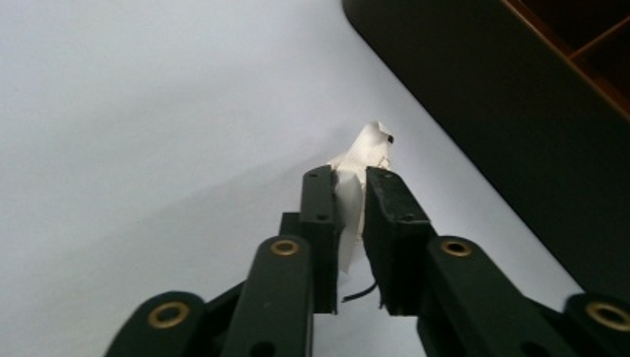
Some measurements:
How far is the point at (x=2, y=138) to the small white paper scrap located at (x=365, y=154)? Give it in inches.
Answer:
5.4 inches
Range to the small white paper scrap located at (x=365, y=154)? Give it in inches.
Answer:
Maybe 4.5 inches.
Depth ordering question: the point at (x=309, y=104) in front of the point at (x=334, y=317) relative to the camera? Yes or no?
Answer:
no
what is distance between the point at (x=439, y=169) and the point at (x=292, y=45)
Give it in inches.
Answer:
Around 3.8 inches.
